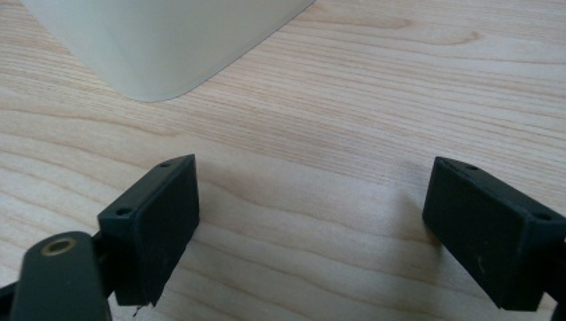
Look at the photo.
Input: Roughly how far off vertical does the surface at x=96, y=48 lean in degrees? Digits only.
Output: 2
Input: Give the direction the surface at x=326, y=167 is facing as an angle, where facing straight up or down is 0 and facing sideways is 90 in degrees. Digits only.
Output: 0
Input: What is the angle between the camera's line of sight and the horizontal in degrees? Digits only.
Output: 62
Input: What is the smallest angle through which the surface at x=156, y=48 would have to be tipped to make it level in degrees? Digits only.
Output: 88
